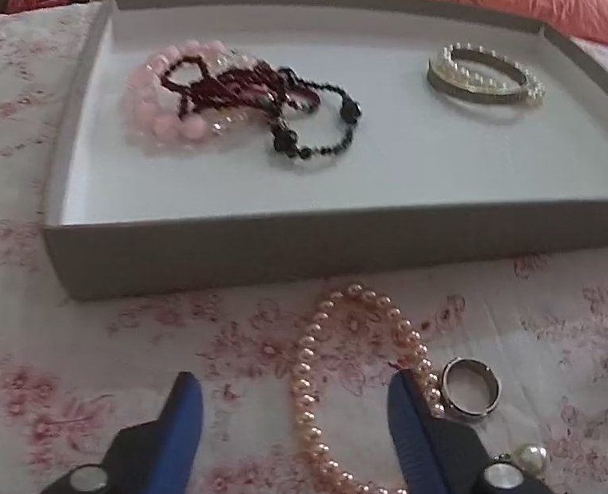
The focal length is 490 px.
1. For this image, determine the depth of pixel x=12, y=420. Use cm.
12.0 cm.
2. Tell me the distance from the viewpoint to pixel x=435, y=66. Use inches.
11.4 in.
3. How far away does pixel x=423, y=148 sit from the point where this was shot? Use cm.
23.0 cm.
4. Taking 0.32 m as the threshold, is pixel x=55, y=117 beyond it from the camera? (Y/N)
N.
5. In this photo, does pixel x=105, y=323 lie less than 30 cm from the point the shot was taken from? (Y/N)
Y.
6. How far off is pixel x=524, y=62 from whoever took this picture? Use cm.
33.0 cm.
